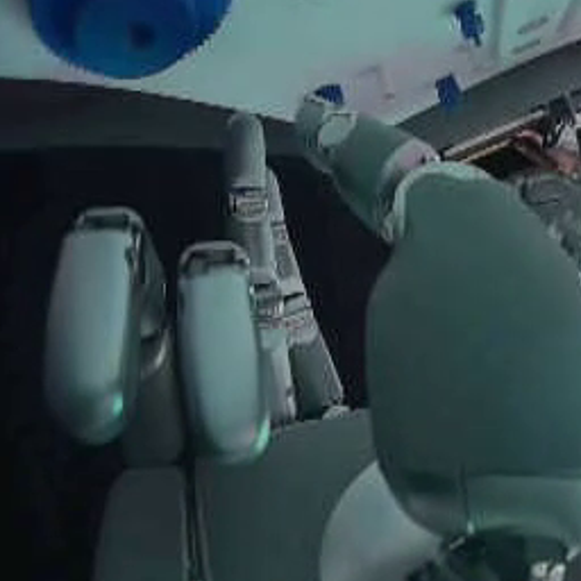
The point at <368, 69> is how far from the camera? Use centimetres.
17.3

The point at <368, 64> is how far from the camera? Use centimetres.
16.6

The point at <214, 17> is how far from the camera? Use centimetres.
7.6

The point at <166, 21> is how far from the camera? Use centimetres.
6.6

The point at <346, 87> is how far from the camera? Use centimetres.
19.1

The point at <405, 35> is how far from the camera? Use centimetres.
14.2

